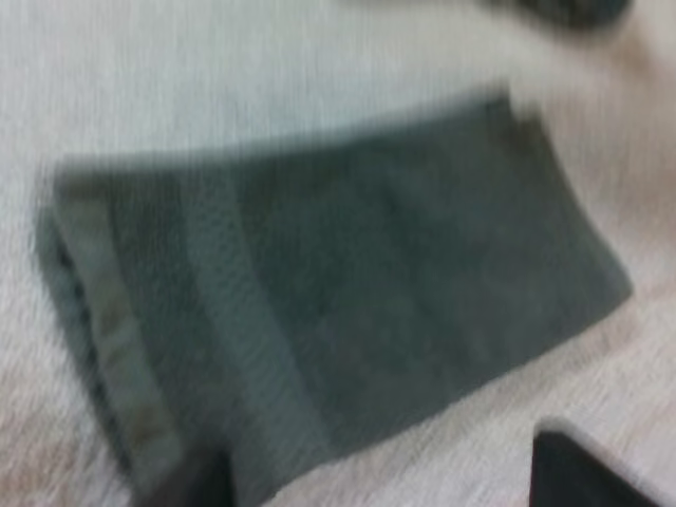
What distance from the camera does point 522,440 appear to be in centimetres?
28.9

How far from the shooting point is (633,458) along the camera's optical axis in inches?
12.51

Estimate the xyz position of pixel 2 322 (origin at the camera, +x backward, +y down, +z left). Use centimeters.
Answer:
(-20.3, 1.8, 11.0)

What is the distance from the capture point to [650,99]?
0.421 metres

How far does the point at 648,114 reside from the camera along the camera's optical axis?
41.4 centimetres

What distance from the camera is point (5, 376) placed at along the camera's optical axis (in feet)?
0.647

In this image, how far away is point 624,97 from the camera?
1.338ft

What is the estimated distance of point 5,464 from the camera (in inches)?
7.45

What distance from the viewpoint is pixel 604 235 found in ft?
1.175

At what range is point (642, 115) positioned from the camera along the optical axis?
411 mm

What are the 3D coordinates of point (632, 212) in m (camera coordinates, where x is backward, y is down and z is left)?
(-0.375, -0.030, -0.161)

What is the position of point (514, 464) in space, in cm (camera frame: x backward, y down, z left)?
(-28.3, 8.7, -7.1)
